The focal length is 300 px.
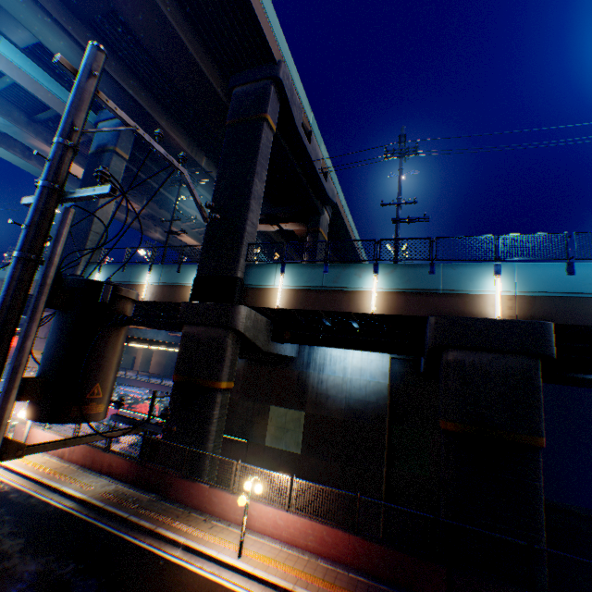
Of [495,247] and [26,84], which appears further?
[26,84]

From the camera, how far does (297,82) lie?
23.0 m

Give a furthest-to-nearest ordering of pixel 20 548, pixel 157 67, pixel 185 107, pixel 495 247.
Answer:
pixel 185 107
pixel 157 67
pixel 495 247
pixel 20 548

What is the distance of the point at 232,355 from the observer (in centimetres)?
1641

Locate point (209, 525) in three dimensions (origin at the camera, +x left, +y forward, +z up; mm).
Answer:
(3358, 11492, -8924)

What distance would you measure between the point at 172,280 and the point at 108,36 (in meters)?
16.7

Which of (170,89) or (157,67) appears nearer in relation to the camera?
(157,67)

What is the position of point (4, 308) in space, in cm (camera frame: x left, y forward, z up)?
(284, 288, -12)

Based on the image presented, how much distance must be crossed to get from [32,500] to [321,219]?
30.6 metres

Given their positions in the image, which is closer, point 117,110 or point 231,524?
point 117,110

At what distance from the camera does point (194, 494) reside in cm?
1270

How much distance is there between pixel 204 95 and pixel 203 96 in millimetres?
187

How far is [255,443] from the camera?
2372 centimetres

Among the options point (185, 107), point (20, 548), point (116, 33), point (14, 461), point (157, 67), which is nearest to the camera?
point (20, 548)

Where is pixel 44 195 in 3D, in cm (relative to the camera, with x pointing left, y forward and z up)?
(268, 315, 107)

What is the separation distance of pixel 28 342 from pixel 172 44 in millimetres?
22219

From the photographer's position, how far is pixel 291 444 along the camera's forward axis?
2272 centimetres

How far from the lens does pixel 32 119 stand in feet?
85.3

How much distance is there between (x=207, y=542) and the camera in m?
10.5

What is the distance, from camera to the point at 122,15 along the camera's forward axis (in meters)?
16.7

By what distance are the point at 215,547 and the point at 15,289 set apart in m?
11.5

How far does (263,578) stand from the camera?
30.1ft

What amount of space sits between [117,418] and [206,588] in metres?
7.92
